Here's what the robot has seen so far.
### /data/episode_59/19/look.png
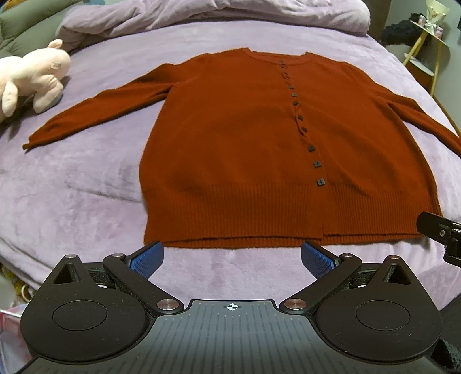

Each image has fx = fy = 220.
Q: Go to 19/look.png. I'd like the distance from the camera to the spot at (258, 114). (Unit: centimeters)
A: 33.6cm
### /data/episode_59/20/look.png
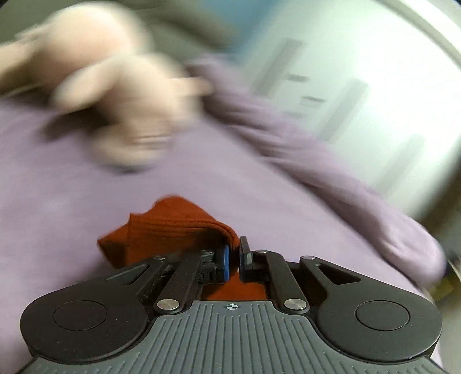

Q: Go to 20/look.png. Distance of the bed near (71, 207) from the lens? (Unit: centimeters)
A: 23.1cm
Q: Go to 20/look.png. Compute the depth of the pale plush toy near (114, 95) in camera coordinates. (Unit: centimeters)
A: 29.7cm
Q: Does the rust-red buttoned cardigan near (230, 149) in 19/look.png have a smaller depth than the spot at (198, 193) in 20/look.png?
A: yes
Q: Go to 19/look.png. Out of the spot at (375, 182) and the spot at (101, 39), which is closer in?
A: the spot at (375, 182)
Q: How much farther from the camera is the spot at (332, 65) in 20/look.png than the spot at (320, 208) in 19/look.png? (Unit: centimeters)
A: 140.9cm
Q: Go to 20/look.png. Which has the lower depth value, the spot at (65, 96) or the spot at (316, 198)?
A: the spot at (65, 96)
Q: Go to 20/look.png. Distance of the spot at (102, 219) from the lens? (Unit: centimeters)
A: 25.0cm
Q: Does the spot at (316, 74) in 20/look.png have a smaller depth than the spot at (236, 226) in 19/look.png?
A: no
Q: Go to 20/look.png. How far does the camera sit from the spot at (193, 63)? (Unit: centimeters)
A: 79.1cm
